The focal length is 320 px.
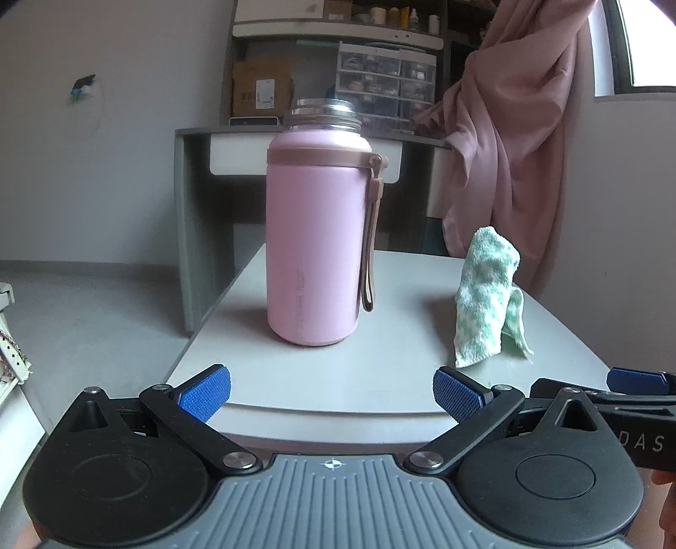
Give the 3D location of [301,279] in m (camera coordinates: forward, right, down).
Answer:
(0.248, -0.029, -0.009)

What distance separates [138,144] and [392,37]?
1380mm

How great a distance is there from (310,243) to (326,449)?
0.15 meters

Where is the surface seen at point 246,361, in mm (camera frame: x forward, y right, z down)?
(241, -73, 56)

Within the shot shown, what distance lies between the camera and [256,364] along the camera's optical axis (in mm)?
239

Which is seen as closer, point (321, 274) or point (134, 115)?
point (321, 274)

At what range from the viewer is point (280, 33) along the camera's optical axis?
96.1 centimetres

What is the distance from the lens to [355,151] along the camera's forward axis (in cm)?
21.0

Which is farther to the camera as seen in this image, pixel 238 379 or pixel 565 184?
pixel 565 184

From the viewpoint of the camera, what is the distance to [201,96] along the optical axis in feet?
4.11

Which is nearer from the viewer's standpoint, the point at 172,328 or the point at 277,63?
the point at 277,63

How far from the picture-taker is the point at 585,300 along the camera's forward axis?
70.1 centimetres

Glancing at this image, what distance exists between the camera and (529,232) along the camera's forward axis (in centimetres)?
85.0

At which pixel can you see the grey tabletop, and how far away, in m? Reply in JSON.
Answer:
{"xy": [380, 372], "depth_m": 0.241}

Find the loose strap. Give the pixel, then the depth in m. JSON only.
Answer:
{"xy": [369, 245], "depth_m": 0.250}

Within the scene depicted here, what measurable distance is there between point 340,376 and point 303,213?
125 millimetres

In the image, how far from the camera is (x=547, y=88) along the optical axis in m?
0.65

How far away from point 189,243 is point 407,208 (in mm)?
806

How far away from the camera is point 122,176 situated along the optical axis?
1.39m
